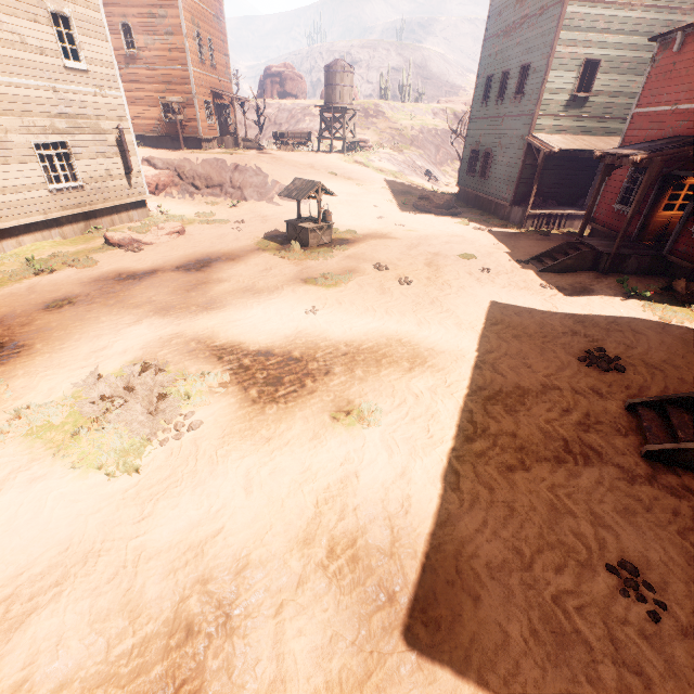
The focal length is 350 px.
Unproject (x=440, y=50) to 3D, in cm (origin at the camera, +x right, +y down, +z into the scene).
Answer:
(2048, -6474, 7575)

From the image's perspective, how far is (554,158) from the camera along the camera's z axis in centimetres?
1767

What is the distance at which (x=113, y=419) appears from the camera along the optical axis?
5.18m

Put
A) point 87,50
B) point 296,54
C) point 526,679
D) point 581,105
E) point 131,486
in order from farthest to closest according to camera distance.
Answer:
point 296,54
point 581,105
point 87,50
point 131,486
point 526,679

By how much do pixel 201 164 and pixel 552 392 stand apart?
24.1 m

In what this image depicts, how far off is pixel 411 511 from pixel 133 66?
33467 millimetres

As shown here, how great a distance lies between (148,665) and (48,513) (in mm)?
2284

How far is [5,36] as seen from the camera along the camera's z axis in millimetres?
10789

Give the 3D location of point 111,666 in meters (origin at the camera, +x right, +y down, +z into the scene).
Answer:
(-2.03, 2.74, 2.98)

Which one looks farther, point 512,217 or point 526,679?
point 512,217

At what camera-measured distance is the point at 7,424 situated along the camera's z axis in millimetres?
5168

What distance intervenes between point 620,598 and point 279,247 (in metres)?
13.3

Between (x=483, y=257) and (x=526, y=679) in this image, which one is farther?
(x=483, y=257)

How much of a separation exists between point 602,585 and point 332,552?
2810 mm

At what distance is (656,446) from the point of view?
4.99 metres

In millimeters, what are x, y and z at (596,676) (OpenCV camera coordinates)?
(2158, 2842, 2996)

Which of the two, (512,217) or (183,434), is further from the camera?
(512,217)

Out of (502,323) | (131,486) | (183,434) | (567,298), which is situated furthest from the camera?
(567,298)

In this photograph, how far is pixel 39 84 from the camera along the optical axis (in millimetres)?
11852

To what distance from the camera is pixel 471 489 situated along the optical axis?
14.8 ft

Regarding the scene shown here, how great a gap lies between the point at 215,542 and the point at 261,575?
0.67 meters

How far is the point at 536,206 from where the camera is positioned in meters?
18.3

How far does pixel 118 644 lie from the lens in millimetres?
3096
